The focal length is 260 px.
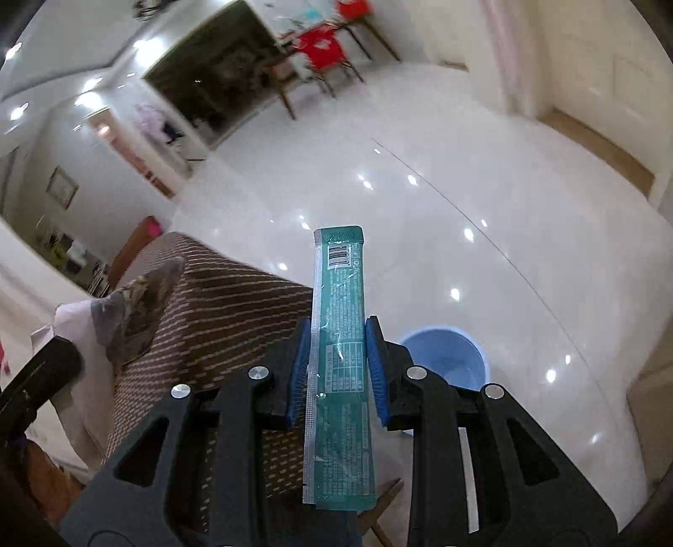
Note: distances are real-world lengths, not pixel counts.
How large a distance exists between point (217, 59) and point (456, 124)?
16.073 ft

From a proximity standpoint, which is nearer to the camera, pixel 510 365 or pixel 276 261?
pixel 510 365

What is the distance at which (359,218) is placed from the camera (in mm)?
1284

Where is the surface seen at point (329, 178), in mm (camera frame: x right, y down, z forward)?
(-50, -547, 1618)

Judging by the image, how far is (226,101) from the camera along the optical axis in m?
4.22

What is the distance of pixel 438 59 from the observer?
6.230 ft

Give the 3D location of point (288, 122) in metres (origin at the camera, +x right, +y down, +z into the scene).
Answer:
(-0.570, -1.668, 2.731)

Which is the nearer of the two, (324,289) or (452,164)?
(324,289)

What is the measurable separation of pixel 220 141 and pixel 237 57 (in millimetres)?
1876

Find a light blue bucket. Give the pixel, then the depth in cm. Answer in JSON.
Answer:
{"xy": [446, 358], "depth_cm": 64.5}

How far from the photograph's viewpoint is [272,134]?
2746 mm

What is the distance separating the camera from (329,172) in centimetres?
165.9

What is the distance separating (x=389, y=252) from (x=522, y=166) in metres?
0.80

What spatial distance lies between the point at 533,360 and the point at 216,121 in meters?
5.82

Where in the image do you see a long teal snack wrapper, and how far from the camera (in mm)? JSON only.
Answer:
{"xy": [339, 337], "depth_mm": 121}

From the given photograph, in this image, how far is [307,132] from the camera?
2.25 meters

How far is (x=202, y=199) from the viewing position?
9.084 feet

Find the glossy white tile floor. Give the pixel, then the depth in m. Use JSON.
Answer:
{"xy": [463, 211], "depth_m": 1.008}

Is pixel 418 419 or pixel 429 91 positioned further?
pixel 429 91

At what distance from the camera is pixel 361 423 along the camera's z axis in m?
0.09
